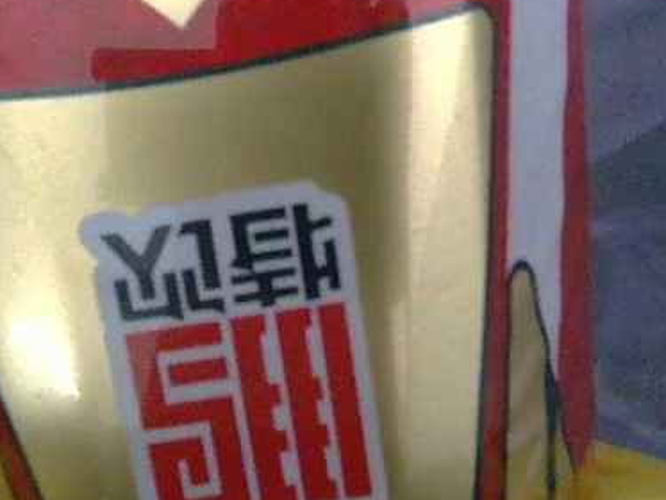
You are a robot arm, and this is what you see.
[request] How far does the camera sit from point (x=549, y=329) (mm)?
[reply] 66 mm
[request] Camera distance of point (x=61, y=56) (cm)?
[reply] 5.2 cm
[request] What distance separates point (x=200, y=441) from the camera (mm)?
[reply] 58 mm
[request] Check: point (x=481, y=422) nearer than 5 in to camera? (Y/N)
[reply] Y
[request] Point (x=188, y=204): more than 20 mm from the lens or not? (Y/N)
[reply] Y
